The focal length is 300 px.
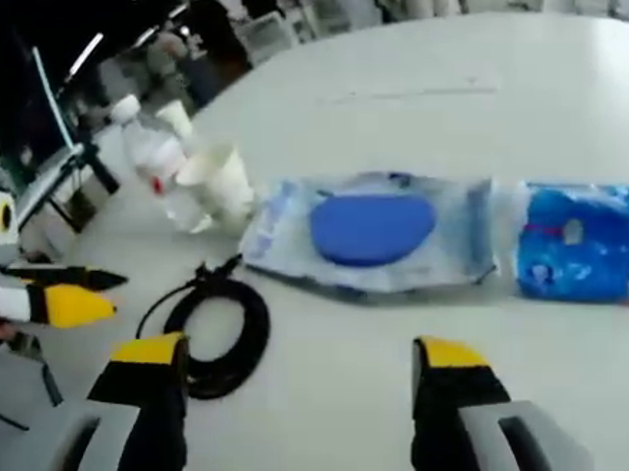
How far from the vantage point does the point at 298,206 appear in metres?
0.290

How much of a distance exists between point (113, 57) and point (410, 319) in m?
5.615

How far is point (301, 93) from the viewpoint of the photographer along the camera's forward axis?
1.829ft

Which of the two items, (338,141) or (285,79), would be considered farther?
(285,79)

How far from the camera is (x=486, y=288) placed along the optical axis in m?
0.178

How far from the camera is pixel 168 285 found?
0.972 feet

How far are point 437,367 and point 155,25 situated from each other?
550.3 cm

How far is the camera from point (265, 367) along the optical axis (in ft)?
0.651

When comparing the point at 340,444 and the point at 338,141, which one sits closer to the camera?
the point at 340,444

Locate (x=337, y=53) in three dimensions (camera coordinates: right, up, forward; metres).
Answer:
(0.068, 0.483, 0.705)

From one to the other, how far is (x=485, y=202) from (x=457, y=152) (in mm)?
104

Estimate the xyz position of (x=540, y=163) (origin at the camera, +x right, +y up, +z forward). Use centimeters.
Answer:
(21.5, 6.1, 22.2)

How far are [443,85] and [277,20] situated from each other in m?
2.489

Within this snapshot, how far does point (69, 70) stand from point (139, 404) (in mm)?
5740

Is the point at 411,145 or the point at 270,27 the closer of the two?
the point at 411,145

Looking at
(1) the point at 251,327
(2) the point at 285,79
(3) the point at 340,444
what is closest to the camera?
(3) the point at 340,444

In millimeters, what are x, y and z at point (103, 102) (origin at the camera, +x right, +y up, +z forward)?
(-3550, 2183, 3847)

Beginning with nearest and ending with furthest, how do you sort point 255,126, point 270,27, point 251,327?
1. point 251,327
2. point 255,126
3. point 270,27

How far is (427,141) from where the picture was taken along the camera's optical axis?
308 mm

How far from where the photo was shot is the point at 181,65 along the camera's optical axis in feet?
10.291

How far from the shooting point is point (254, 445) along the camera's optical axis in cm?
15.8

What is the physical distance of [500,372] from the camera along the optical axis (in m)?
0.139

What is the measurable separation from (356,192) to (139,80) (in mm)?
5377
